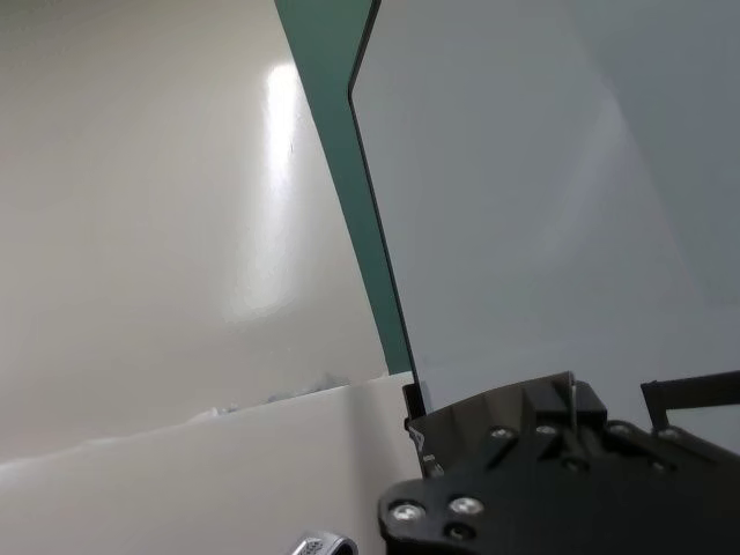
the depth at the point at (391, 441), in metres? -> ~1.066m
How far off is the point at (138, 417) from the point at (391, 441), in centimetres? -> ~46.9cm
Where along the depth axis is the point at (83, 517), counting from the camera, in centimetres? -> ~96.6cm
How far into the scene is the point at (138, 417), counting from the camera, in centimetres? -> ~123.0cm
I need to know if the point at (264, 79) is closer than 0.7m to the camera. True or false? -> false
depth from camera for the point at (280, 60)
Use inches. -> ~61.6in
